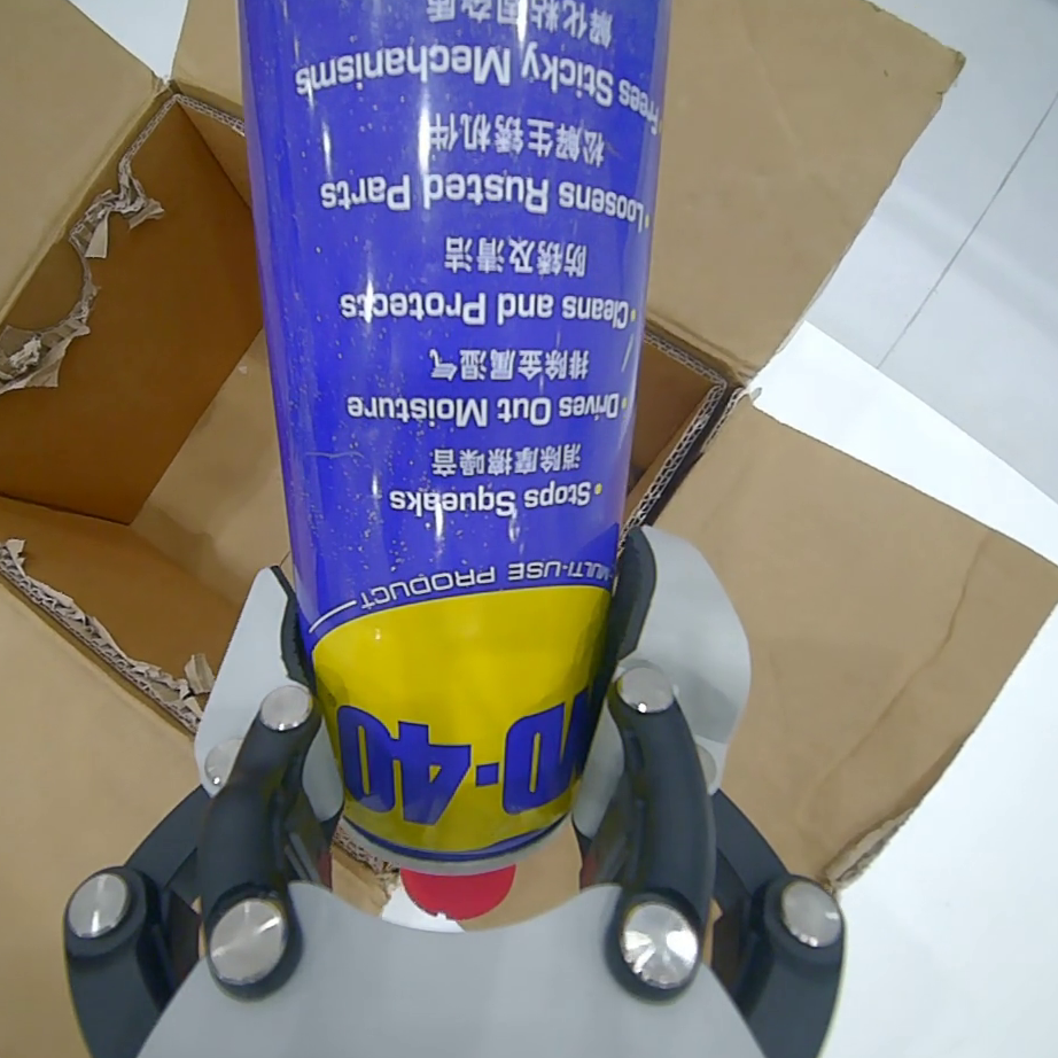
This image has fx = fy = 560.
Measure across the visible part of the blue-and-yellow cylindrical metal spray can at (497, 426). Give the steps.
Actual size: about 5.6 cm
Opposite edges: (275, 426), (631, 426)
Apparent size = 631 - 275 = 356 px
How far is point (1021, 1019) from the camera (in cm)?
31.2
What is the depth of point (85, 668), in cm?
22.6
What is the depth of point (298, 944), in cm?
5.6
